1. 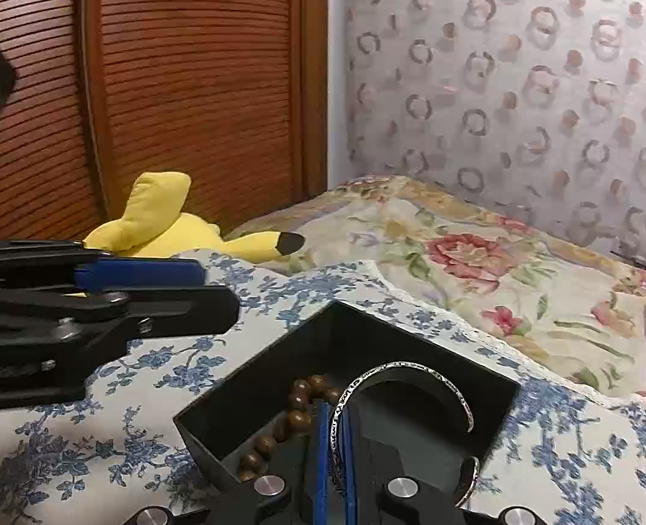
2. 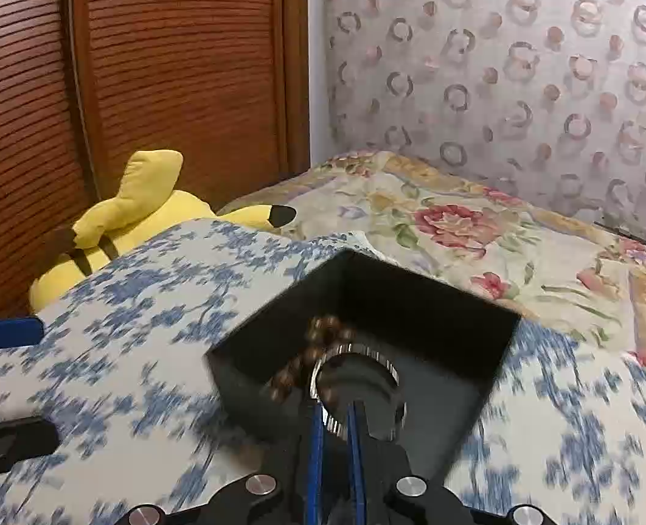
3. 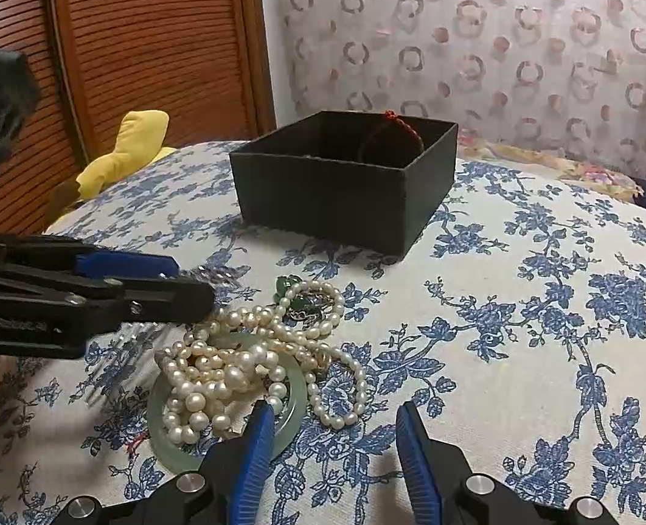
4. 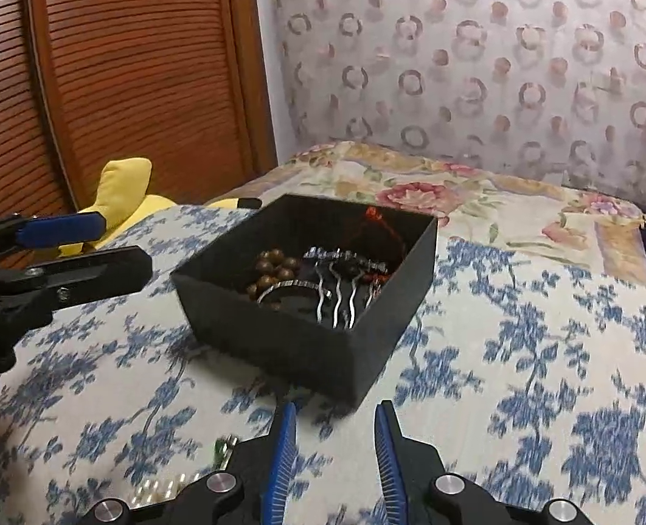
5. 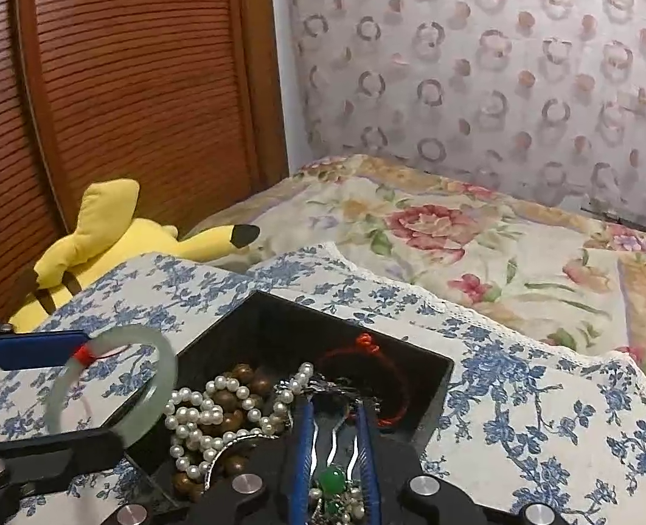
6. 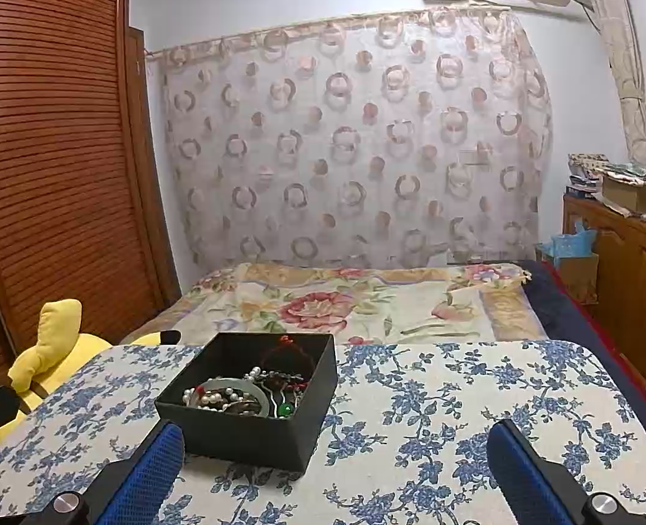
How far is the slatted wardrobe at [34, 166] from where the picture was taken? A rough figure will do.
814 mm
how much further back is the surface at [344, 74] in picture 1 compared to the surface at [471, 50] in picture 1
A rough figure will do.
464 mm
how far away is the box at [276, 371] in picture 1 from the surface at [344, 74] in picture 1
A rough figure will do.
2216 mm
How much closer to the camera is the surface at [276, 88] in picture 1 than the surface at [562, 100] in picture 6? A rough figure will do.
615 mm
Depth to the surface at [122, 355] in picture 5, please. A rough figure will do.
273 mm
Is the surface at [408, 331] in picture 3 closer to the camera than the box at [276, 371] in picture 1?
yes
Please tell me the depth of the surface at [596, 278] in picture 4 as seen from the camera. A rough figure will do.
260 mm
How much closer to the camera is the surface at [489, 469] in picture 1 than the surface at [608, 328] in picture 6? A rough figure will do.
1234 mm
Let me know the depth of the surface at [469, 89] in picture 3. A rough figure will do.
1795 mm
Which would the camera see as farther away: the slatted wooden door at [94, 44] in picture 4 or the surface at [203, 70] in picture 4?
the surface at [203, 70] in picture 4
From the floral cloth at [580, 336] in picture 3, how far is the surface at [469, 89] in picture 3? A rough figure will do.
2025 mm
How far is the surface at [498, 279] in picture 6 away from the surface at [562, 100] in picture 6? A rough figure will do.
1373 mm
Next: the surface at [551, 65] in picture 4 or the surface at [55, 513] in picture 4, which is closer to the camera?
the surface at [55, 513] in picture 4
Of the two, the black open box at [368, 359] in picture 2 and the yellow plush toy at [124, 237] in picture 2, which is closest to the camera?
the black open box
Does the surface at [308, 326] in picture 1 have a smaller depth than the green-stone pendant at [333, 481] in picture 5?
no
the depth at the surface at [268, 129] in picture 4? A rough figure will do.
2158 mm
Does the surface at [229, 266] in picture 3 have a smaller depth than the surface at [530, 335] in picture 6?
yes
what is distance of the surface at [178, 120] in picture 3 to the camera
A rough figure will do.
1061 mm
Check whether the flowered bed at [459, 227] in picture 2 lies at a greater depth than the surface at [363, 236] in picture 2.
yes
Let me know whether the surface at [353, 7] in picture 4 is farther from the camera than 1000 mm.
yes
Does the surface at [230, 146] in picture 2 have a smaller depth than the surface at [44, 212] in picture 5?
no
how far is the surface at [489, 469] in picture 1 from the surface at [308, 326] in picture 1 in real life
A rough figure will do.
142 mm
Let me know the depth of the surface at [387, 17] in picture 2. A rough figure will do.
1733 mm
